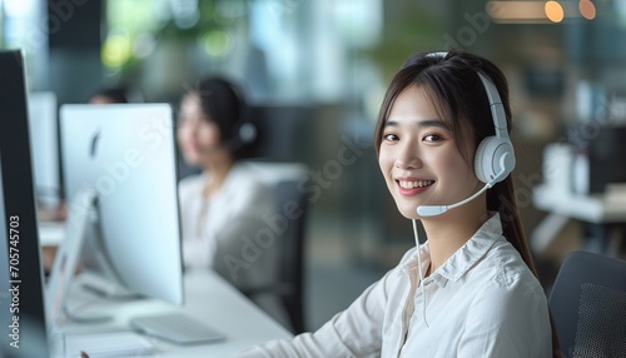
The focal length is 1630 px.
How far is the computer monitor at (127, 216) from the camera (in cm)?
275.9
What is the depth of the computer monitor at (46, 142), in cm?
410.7
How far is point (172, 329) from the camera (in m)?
2.790
